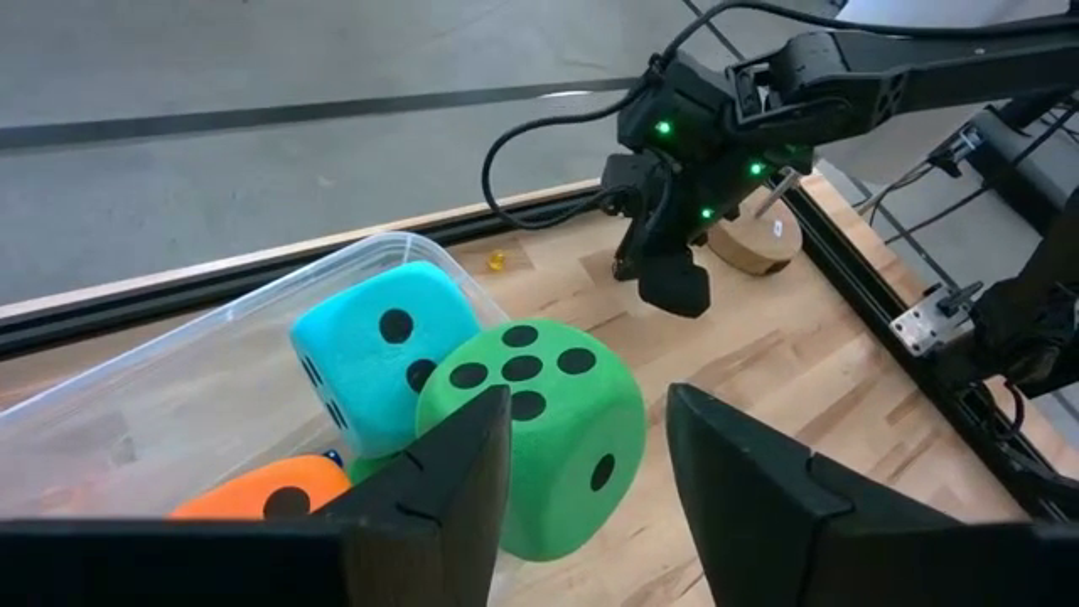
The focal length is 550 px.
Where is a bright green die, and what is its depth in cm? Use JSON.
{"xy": [579, 405], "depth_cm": 21.4}
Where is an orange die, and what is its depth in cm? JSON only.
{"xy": [290, 488], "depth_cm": 22.2}
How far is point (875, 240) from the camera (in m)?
0.812
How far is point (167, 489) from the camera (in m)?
0.343
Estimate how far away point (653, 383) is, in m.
0.526
